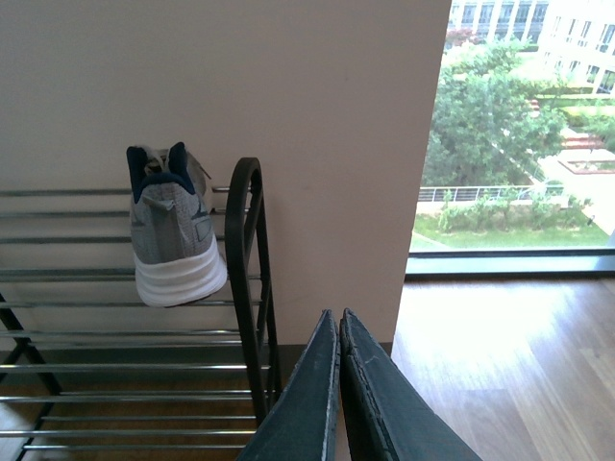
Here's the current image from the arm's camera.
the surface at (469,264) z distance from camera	117.1 centimeters
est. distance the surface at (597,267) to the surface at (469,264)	39.2 centimeters
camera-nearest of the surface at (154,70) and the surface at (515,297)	the surface at (154,70)
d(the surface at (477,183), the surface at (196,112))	87.2 centimeters
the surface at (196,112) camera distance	51.4 centimeters
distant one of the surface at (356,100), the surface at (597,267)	the surface at (597,267)
